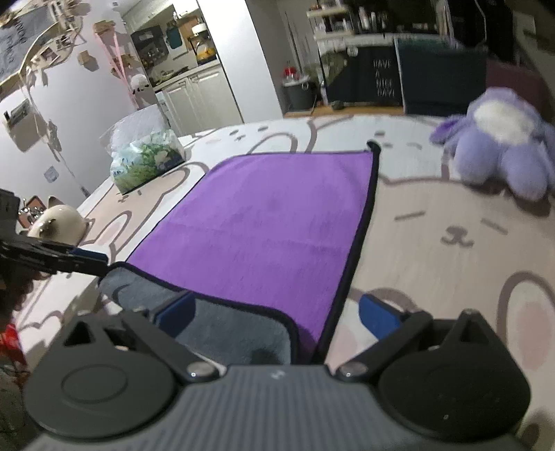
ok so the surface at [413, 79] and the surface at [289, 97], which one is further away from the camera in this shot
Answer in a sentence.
It would be the surface at [289, 97].
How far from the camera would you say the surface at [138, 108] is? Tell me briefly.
Close to 100.5 cm.
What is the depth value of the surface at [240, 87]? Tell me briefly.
Estimated at 199.1 cm.
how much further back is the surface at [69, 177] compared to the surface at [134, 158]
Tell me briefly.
29.3 cm farther.
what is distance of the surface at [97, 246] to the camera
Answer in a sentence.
The camera is 39.5 cm from the surface at [97, 246].
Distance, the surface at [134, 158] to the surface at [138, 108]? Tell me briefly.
Approximately 77.2 cm.
